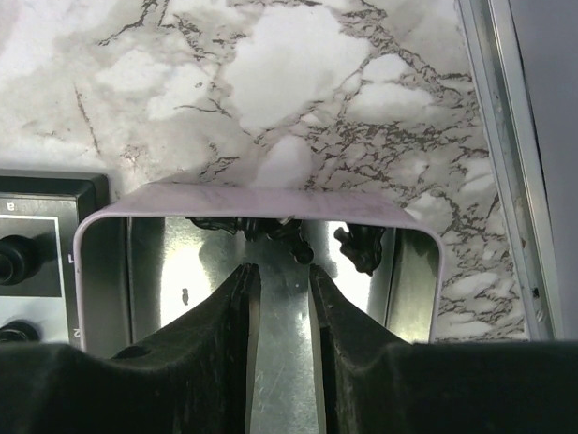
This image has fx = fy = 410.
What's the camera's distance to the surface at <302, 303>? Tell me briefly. From the viewpoint of this photo, the surface at <302, 303> is 0.182 m away.
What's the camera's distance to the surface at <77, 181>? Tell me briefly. From the viewpoint of this photo, the surface at <77, 181> is 0.152 m away.
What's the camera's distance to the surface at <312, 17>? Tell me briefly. From the viewpoint of this photo, the surface at <312, 17> is 0.155 m away.
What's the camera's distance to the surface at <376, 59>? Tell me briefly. From the viewpoint of this photo, the surface at <376, 59> is 0.160 m away.
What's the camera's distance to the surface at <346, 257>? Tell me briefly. From the viewpoint of this photo, the surface at <346, 257> is 0.178 m away.
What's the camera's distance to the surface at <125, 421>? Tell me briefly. From the viewpoint of this photo, the surface at <125, 421> is 0.046 m away.
